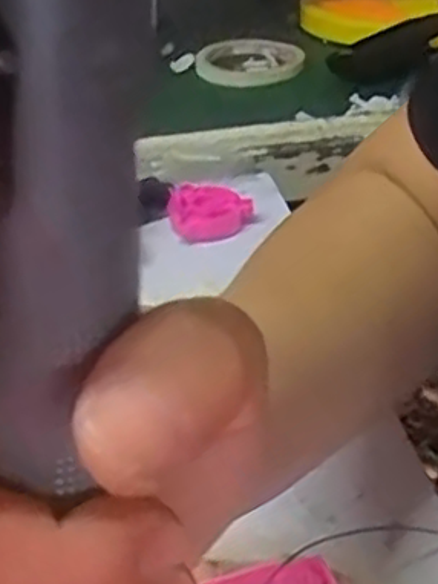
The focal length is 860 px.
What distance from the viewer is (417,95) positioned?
357 mm

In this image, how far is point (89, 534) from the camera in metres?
0.14

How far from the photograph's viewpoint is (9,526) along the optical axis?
131mm

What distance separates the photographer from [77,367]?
13.2 cm

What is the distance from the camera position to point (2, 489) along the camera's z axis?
0.14m

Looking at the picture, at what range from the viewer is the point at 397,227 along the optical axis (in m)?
0.34

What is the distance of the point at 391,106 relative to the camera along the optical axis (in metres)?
0.70
